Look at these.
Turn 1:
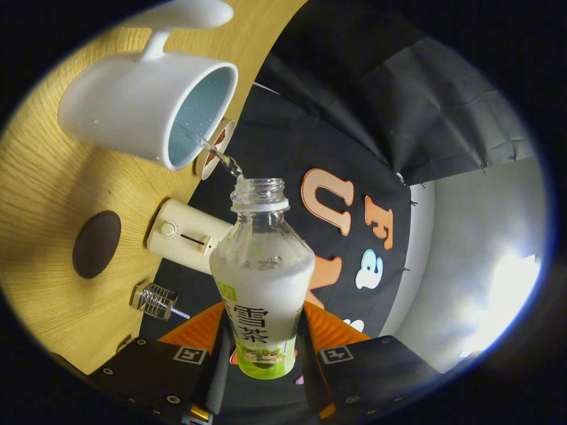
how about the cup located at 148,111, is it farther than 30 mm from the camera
yes
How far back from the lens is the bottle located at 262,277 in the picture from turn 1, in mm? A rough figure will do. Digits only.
80
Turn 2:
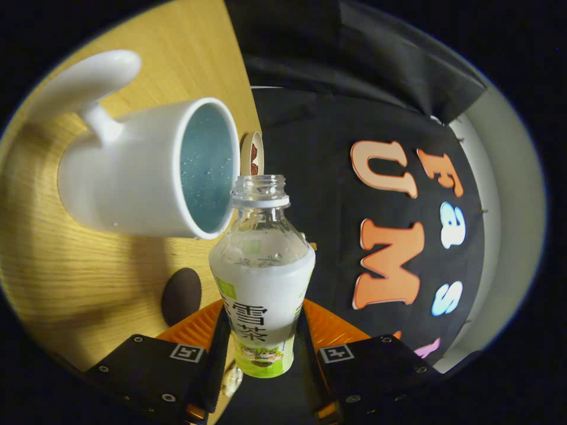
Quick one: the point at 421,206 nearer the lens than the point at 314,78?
yes
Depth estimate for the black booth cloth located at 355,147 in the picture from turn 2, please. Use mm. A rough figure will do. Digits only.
694
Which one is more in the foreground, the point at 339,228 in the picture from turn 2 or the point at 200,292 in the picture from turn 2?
point at 200,292 in the picture from turn 2
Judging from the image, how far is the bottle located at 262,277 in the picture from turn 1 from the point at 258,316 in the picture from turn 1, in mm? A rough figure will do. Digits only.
33
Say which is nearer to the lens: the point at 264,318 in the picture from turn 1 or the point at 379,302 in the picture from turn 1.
point at 264,318 in the picture from turn 1
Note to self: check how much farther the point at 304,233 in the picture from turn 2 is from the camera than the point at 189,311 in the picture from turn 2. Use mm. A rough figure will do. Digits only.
435
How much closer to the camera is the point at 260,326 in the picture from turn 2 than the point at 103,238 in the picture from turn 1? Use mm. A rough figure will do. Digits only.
26
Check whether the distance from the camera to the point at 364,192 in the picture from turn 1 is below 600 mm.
no
